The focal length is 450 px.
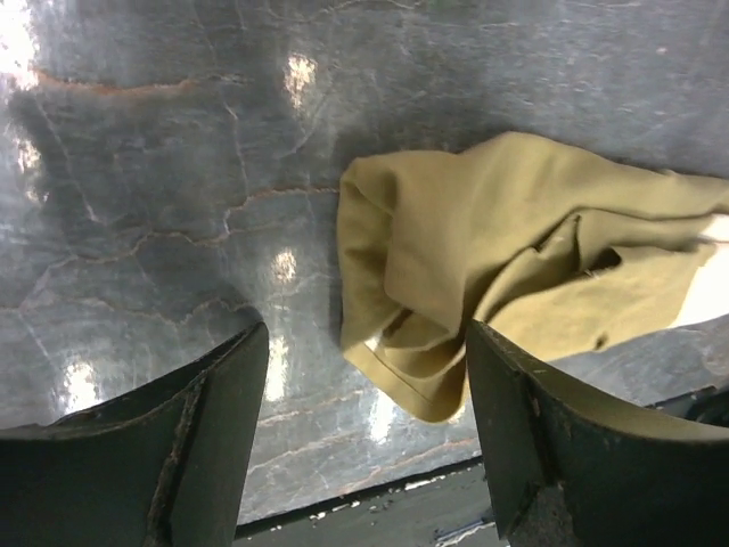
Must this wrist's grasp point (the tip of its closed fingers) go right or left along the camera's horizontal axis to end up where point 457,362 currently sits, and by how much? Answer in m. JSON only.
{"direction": "right", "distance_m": 0.037}

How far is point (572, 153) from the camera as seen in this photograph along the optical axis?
0.161 meters

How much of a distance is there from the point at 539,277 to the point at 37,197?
0.167 m

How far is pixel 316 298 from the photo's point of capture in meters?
0.155

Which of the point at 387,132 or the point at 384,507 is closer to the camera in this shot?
the point at 387,132

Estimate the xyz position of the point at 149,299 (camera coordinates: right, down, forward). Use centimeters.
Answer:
(-6.5, 0.7, 13.0)

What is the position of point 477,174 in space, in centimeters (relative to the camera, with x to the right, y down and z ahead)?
(3.2, -3.0, 13.4)

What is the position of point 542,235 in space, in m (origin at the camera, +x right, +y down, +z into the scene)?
(0.065, -0.015, 0.169)

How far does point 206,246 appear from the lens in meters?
0.130

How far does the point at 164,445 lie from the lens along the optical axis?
73mm

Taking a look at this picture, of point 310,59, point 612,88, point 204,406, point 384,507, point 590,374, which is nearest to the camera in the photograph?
point 204,406

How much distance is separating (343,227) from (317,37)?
0.175 ft

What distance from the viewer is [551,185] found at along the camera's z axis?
15.9 cm

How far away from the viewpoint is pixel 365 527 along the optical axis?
245 mm

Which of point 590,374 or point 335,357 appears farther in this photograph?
point 590,374

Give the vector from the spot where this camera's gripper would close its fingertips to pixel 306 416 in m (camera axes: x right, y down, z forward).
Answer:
(-0.025, 0.039, 0.034)

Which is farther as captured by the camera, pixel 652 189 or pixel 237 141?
pixel 652 189

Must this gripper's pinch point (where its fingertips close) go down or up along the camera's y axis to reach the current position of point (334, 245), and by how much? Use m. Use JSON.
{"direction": "up", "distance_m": 0.029}

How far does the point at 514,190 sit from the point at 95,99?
0.411 ft

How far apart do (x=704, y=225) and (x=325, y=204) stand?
188 millimetres

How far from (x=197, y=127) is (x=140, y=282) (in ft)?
0.154

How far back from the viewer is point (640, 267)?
0.613 feet

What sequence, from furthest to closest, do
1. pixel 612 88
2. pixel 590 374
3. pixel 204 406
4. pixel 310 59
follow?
pixel 590 374, pixel 612 88, pixel 310 59, pixel 204 406

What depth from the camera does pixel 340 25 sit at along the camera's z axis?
0.115 metres

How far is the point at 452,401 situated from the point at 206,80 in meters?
0.148

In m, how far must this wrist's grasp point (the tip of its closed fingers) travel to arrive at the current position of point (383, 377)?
0.043

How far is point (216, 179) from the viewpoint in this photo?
0.121 m
